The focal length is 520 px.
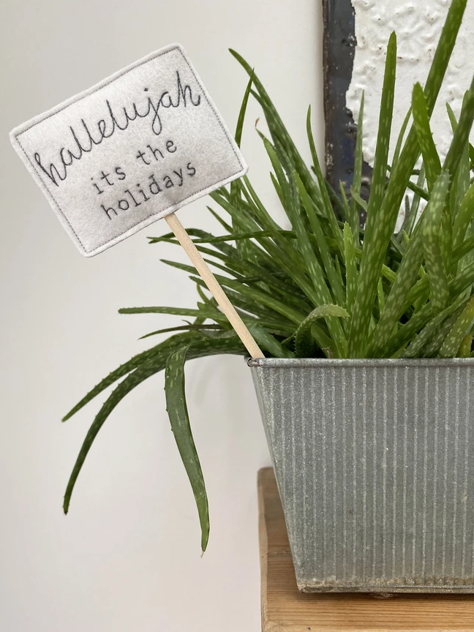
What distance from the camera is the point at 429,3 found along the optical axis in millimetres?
550

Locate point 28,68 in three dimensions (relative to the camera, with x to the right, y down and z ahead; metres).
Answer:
(-0.24, -0.29, 0.61)

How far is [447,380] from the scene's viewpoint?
11.3 inches

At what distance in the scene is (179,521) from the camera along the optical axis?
25.9 inches

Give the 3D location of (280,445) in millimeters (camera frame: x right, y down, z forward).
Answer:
(25, 74, 301)

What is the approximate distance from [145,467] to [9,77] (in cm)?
49

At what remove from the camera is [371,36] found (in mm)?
550

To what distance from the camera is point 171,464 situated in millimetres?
653

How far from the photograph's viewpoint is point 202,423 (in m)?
0.64

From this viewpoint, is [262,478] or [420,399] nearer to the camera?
[420,399]

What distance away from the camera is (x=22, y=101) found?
2.02 feet

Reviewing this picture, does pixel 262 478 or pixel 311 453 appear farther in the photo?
pixel 262 478

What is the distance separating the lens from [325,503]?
30cm

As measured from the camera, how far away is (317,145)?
594 mm

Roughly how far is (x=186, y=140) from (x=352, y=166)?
0.32 metres

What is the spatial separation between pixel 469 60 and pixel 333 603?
0.54 metres

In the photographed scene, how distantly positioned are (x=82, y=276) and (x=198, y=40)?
305 mm

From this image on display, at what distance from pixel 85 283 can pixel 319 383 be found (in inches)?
16.6

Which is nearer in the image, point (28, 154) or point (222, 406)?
point (28, 154)

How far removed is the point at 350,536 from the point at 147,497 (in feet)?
1.33

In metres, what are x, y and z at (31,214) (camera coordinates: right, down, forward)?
(-0.25, -0.12, 0.63)
